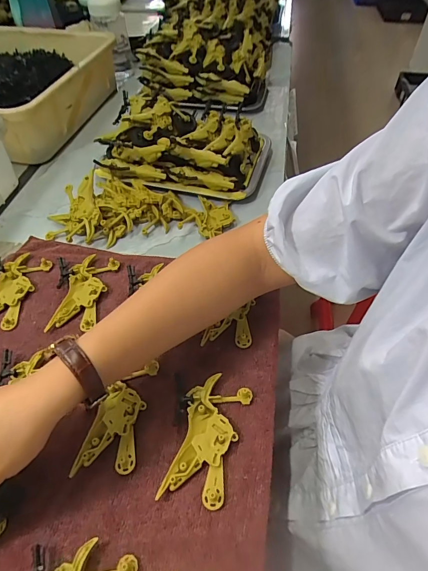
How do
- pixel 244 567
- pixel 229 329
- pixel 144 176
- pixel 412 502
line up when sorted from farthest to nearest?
1. pixel 144 176
2. pixel 229 329
3. pixel 244 567
4. pixel 412 502

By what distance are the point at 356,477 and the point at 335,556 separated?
0.066m

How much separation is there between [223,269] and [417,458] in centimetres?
18.7

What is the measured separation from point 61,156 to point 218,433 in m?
0.519

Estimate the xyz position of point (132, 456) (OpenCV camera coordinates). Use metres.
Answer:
(-0.066, 0.139, 0.295)

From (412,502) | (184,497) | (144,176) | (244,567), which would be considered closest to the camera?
(412,502)

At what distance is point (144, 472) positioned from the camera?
0.949ft

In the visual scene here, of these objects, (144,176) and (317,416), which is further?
(144,176)

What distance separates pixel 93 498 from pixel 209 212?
0.350 metres

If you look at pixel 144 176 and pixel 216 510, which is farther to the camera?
pixel 144 176

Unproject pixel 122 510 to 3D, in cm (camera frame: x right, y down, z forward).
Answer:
(-6.9, 16.9, 27.3)

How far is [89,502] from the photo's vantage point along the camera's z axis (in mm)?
275

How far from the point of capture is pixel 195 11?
2.619ft

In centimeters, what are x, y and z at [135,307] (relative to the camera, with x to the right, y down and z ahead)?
(-6.2, 1.7, 28.1)

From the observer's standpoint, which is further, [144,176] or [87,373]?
[144,176]

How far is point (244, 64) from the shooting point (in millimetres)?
640

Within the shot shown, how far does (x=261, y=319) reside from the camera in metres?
0.377

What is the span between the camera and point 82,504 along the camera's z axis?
27.4 centimetres

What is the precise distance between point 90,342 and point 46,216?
32.9 centimetres

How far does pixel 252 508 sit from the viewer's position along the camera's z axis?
0.897ft

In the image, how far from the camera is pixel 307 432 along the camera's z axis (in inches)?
15.39

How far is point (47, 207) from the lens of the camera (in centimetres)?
52.6

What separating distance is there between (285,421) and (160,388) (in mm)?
171
